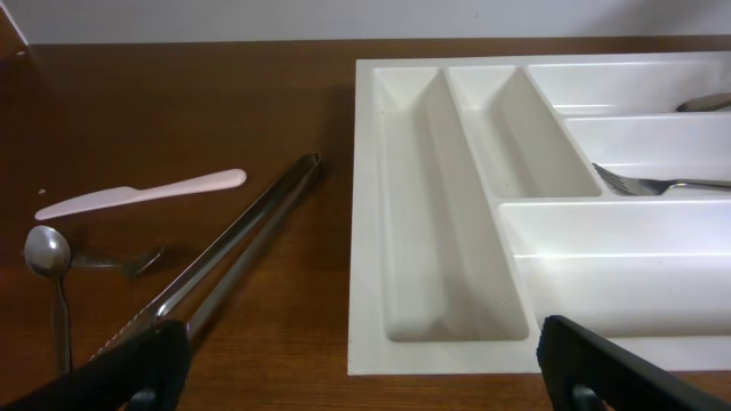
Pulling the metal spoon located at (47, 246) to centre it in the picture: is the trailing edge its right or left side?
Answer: left
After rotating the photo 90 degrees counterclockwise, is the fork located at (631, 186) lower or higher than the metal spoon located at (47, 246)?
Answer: higher
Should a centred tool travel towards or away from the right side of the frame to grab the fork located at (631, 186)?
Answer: towards
